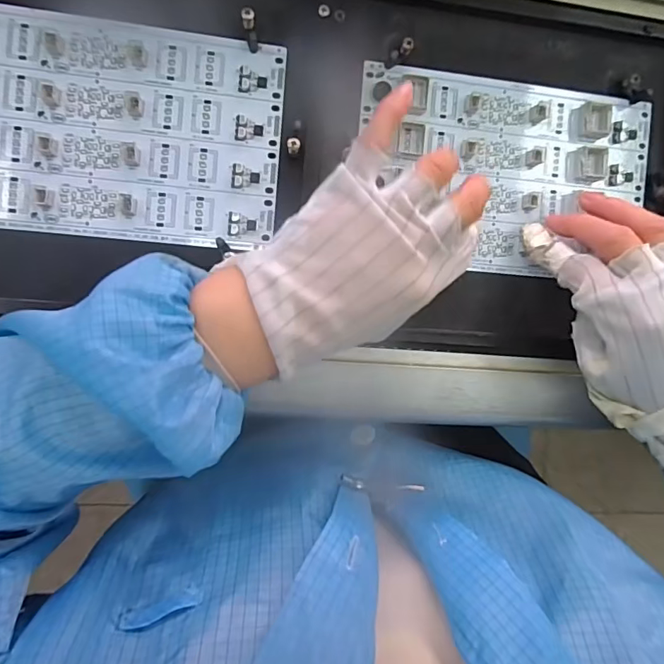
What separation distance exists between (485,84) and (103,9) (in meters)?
0.245

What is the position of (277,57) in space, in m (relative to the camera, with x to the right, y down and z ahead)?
(-0.034, -0.174, 0.288)

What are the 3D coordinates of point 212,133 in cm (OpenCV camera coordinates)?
(-7.5, -12.5, 28.6)

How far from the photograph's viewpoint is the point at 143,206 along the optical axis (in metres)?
0.283

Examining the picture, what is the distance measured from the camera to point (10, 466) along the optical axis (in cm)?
20.5

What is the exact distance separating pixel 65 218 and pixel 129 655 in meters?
0.229

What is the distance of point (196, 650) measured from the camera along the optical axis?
196 millimetres

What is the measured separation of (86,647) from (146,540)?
0.065 meters

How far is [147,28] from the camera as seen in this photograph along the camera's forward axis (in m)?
0.274

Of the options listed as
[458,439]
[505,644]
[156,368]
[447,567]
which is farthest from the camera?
[458,439]

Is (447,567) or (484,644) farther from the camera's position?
(447,567)

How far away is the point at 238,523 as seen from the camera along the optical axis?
0.859ft

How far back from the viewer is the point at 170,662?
7.67 inches

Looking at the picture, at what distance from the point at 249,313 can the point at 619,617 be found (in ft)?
0.748

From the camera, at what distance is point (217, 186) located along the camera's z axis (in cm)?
28.9

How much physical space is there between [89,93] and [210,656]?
0.982 ft

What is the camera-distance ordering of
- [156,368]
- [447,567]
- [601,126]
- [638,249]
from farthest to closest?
[601,126] → [638,249] → [447,567] → [156,368]

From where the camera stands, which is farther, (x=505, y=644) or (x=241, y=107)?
(x=241, y=107)

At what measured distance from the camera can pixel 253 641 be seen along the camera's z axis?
203mm

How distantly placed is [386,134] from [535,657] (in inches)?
9.40

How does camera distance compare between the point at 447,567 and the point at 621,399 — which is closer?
the point at 447,567

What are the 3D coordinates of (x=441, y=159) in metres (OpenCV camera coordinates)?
(0.054, -0.085, 0.229)

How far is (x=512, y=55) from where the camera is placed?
315mm
